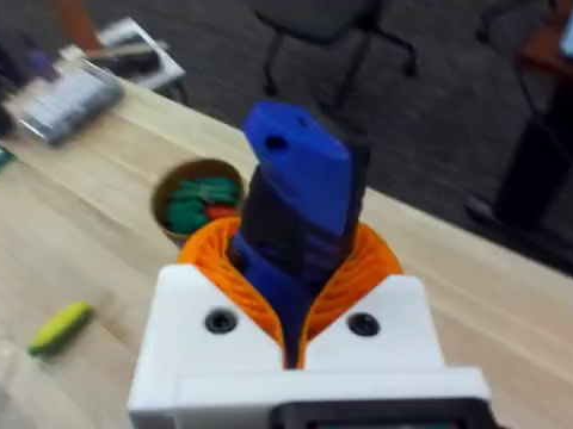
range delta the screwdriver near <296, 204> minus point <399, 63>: -211 centimetres
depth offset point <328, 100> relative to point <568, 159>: 104 centimetres
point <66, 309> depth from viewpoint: 64 centimetres
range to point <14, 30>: 287 centimetres
